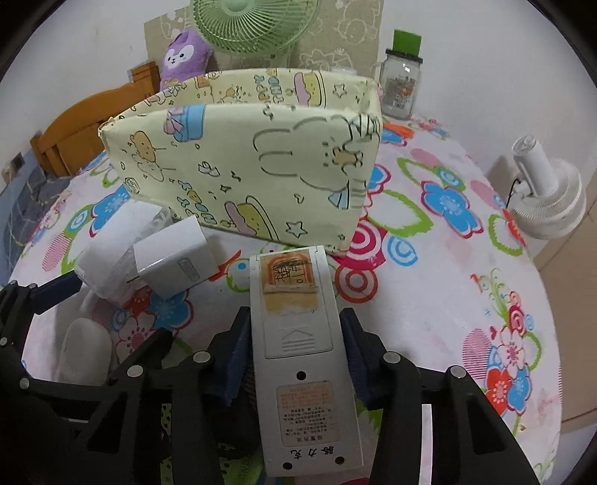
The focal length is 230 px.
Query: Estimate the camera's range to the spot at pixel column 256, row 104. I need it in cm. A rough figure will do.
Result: 9
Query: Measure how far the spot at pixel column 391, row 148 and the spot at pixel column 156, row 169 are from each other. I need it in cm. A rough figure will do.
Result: 28
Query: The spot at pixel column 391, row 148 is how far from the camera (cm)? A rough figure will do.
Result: 27
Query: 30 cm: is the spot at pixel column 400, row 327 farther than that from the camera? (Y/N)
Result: N.
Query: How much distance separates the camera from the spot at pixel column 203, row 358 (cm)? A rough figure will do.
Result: 7
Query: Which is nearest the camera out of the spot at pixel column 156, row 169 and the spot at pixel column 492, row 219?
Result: spot at pixel column 156, row 169
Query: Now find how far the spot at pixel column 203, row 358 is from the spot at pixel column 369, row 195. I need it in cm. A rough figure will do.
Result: 19
